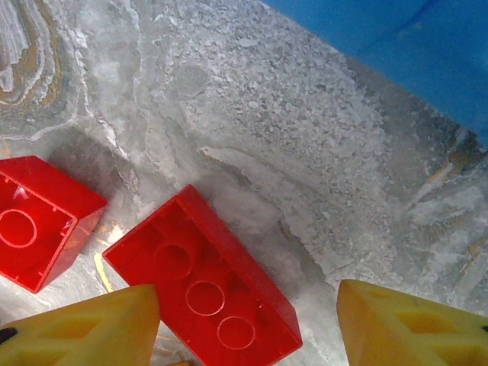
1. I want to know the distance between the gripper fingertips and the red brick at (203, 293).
Something like 0.016 meters.
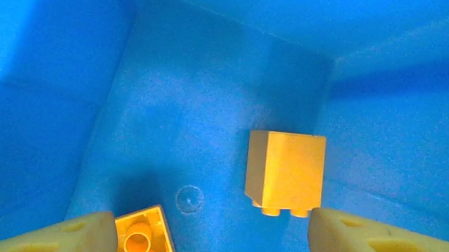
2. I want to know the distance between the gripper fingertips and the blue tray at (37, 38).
Something like 0.071 meters.
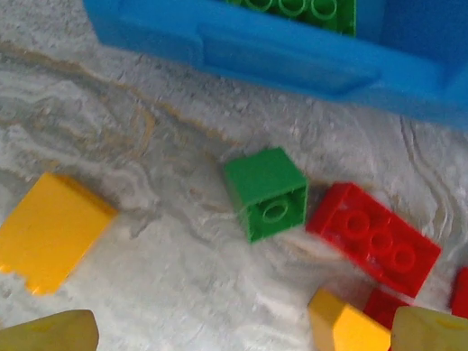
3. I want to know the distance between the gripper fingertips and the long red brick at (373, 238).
Something like 0.112 meters.
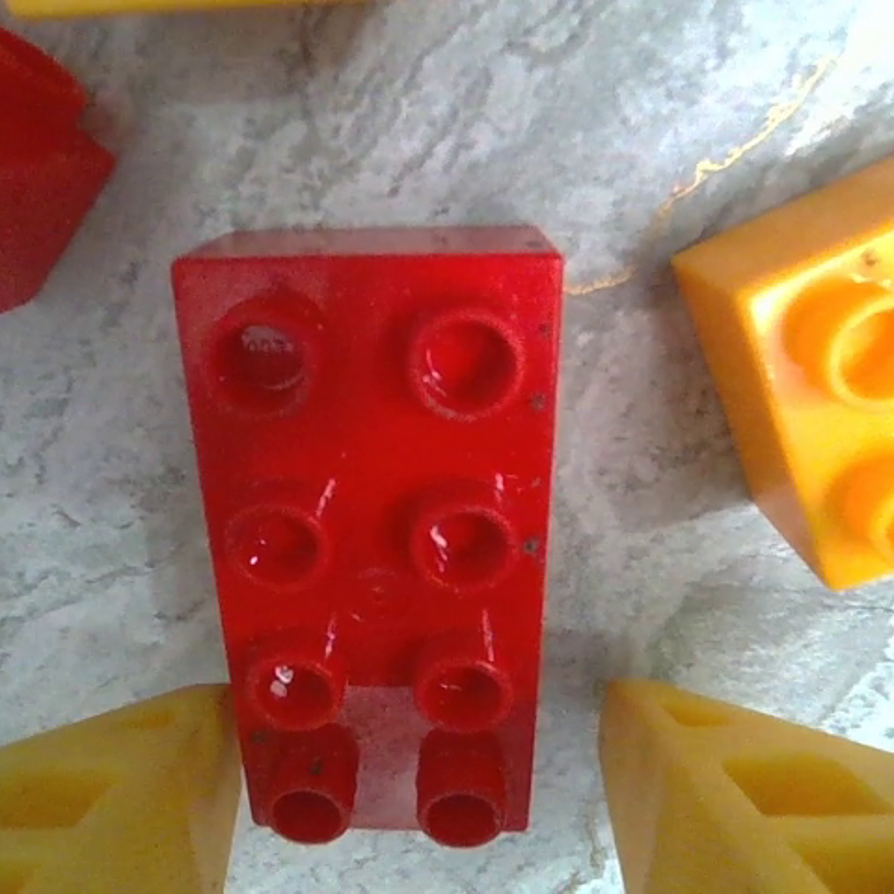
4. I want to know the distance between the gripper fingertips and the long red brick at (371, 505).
Something like 0.041 meters.
